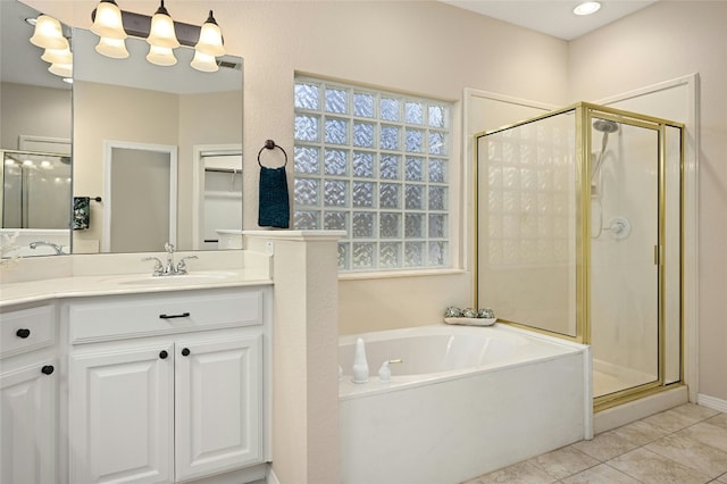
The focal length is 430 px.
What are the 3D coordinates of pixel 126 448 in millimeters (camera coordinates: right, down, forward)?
(-879, 765, 1581)

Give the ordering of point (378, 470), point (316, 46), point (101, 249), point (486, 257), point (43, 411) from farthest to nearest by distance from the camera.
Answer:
1. point (486, 257)
2. point (316, 46)
3. point (101, 249)
4. point (378, 470)
5. point (43, 411)

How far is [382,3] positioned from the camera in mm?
2680

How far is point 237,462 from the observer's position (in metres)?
1.76

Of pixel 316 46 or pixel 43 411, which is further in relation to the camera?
pixel 316 46

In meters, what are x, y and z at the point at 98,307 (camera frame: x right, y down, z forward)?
(-0.96, 0.24, 1.53)

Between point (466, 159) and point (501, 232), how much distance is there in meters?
0.56

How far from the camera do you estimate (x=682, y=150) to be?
8.97 ft

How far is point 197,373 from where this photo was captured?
169 cm

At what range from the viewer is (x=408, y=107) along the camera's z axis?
9.44 ft

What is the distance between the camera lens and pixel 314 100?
2580mm

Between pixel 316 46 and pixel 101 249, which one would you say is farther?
pixel 316 46

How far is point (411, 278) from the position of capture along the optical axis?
2.78 meters

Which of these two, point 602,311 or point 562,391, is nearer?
point 562,391

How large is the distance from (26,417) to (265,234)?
1.01 m

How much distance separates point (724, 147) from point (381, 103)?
2.09m

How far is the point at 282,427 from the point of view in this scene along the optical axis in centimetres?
171

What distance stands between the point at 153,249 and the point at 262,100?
972mm

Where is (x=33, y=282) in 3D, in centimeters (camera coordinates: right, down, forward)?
(-138, 17, 178)

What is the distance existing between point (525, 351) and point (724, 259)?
1432 millimetres

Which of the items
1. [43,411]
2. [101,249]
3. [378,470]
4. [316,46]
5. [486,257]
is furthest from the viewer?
[486,257]

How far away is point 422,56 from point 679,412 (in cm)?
274

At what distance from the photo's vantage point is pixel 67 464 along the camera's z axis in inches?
59.1
